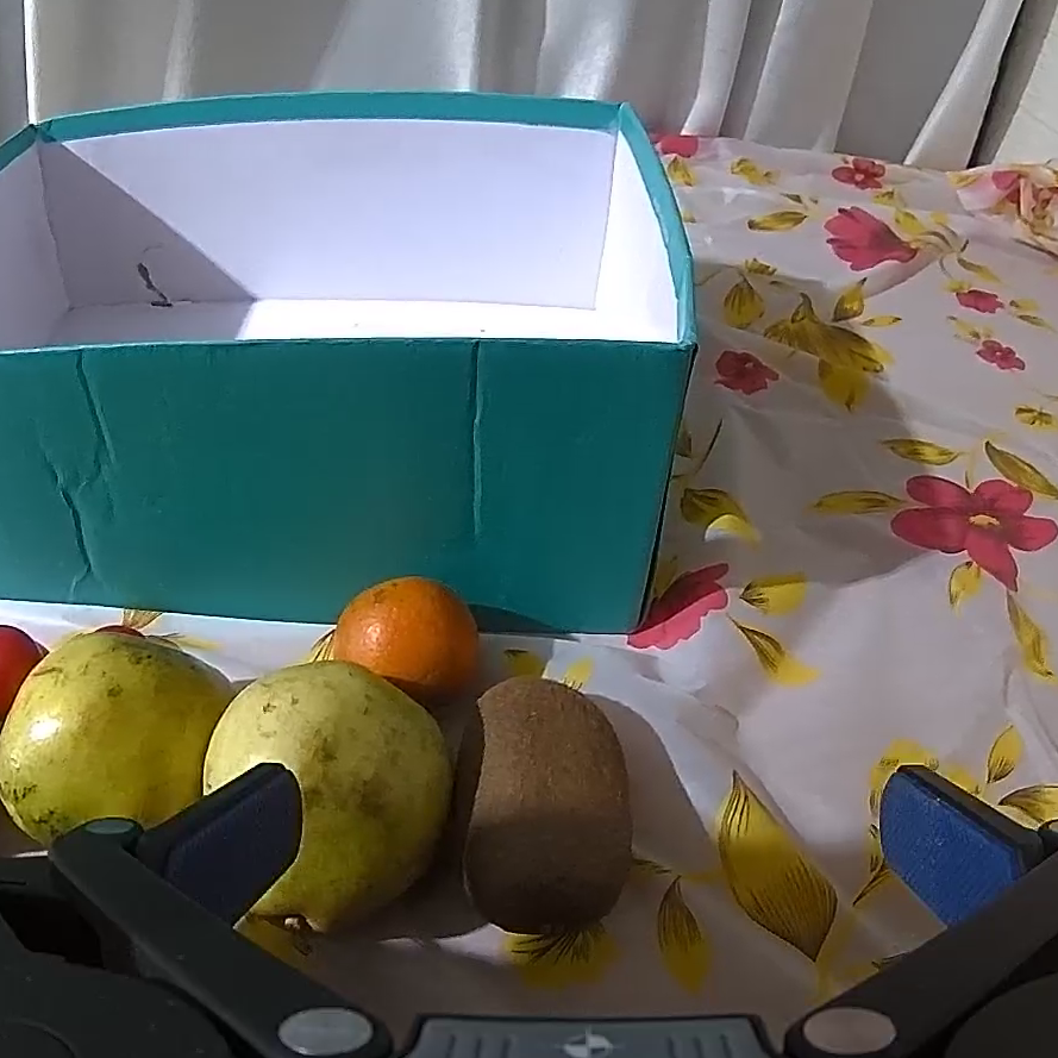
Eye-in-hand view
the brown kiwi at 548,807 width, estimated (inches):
1.5
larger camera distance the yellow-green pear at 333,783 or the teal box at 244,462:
teal box
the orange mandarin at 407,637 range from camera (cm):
23.3
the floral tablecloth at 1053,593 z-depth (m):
0.322
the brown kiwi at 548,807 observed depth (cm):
20.5
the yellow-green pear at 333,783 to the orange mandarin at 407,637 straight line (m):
0.059
